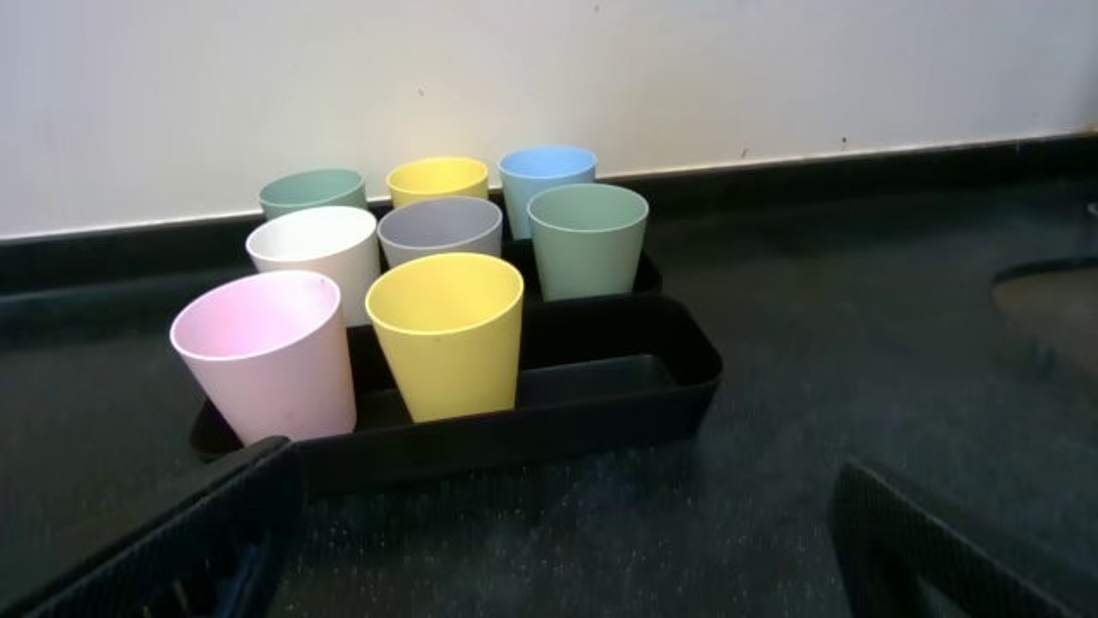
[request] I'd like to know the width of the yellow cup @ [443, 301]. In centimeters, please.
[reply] 6.2 centimeters
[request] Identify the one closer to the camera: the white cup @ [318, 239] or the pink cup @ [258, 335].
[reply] the pink cup
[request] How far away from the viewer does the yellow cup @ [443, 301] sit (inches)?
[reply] 11.4 inches
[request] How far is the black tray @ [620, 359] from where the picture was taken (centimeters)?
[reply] 34.7 centimeters
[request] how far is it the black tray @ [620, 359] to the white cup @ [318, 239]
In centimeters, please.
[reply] 20.6 centimeters
